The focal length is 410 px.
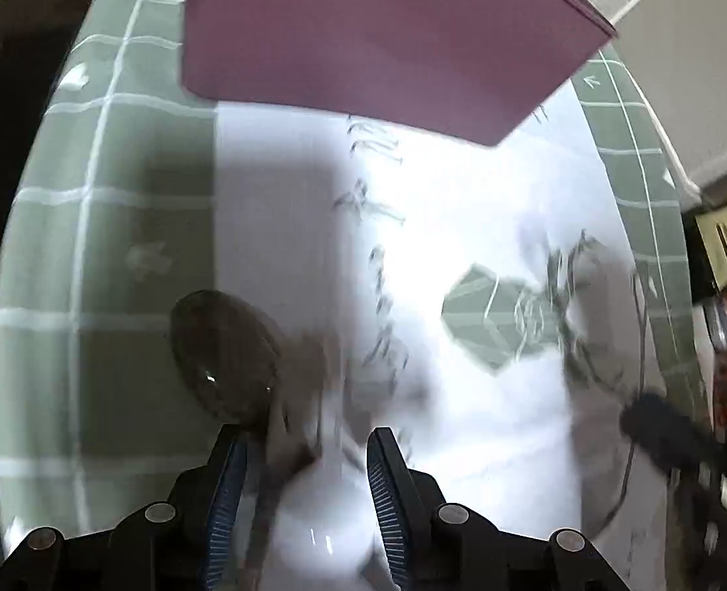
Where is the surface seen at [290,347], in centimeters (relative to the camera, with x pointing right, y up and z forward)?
(-2.5, -1.8, 13.7)

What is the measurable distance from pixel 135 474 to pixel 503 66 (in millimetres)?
219

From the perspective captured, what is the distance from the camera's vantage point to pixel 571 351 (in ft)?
0.65

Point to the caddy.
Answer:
(369, 10)

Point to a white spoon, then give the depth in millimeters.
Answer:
(326, 543), 119 millimeters

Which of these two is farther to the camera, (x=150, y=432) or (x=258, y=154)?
(x=258, y=154)

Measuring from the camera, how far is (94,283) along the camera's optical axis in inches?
4.38

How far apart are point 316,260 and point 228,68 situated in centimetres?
8.9

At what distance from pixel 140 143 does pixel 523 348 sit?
19.0 centimetres

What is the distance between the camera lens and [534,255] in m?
0.21

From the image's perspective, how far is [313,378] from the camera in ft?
0.45

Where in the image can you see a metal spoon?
[227,355]

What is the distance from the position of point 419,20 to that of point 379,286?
0.11m

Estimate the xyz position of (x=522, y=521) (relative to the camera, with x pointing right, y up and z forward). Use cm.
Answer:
(7.7, -10.0, 15.5)

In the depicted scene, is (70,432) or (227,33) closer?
(70,432)

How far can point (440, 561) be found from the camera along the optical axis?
0.211 feet

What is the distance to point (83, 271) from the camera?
0.11m

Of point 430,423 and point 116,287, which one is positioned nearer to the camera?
point 116,287

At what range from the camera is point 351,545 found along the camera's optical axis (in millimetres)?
122

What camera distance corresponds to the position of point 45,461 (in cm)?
8.6
